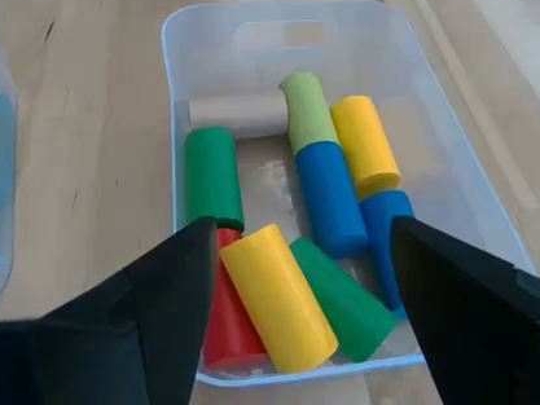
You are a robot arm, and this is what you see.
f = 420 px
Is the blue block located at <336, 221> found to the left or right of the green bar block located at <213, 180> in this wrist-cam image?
right

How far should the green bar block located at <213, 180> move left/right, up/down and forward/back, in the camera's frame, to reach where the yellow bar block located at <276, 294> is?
right: 33 millimetres; down: 48 millimetres; back: 51 millimetres

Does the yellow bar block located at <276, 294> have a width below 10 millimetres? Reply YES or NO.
NO

